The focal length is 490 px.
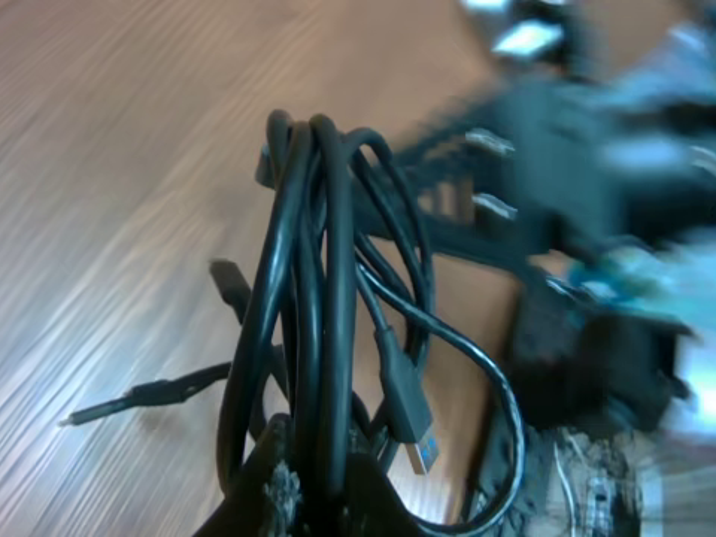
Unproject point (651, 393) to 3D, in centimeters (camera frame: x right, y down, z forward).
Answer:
(19.4, 8.3, 33.4)

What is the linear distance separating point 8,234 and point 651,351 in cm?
48.1

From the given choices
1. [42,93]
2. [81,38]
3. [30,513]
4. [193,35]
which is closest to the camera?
[30,513]

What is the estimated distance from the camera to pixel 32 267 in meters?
0.35

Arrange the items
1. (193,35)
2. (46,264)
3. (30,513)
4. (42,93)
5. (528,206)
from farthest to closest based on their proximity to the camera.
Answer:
(193,35), (42,93), (46,264), (30,513), (528,206)

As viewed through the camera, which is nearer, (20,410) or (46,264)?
(20,410)

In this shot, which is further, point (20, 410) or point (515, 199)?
point (20, 410)

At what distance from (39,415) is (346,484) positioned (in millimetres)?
336

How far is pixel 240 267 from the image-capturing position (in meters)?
0.42

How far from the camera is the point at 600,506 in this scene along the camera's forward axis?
452mm

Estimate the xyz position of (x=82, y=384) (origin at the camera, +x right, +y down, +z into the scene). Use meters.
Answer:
(-0.201, 0.084, 0.338)

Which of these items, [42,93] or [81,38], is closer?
[42,93]

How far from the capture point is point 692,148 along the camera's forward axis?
0.623 ft

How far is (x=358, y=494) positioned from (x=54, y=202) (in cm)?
40.4

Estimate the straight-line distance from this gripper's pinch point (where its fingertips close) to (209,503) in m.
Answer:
0.30

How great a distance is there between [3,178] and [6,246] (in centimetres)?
6.0

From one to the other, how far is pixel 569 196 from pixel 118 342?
0.33 m

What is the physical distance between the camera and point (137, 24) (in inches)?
18.43

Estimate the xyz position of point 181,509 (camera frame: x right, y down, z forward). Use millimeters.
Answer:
(-127, 173, 337)

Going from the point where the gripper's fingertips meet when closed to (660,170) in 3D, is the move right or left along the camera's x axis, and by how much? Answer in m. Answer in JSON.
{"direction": "right", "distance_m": 0.121}

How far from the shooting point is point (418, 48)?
62.8 centimetres

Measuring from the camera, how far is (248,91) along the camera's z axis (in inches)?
19.44

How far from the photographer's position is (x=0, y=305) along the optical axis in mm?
334

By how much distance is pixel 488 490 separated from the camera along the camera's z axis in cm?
42.0

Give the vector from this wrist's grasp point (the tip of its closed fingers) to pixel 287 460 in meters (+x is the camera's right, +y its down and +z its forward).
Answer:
(-0.003, -0.004, -0.019)

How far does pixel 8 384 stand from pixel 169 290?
12.9 centimetres

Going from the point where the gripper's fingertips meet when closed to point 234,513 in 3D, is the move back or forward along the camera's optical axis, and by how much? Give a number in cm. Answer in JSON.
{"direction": "back", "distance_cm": 3.8}
